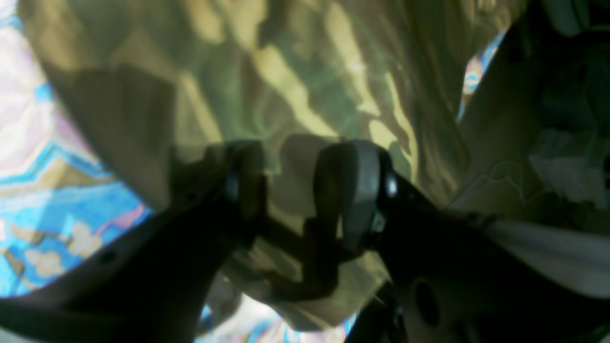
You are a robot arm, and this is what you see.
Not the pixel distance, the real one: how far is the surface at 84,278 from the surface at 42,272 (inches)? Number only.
4
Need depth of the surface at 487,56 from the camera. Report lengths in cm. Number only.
23
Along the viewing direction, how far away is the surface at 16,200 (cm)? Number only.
11
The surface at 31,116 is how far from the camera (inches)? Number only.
4
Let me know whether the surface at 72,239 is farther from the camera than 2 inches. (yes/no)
yes
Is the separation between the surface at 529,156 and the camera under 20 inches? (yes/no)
no
